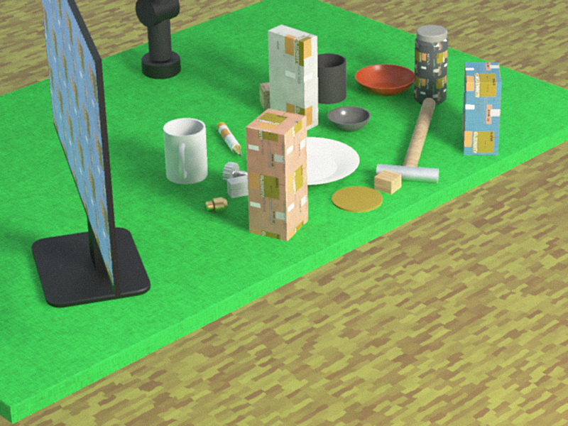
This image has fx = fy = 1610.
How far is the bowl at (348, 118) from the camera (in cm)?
313.9
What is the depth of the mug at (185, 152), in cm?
304.4
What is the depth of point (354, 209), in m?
2.819
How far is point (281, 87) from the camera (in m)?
3.101
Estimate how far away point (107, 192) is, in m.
2.267
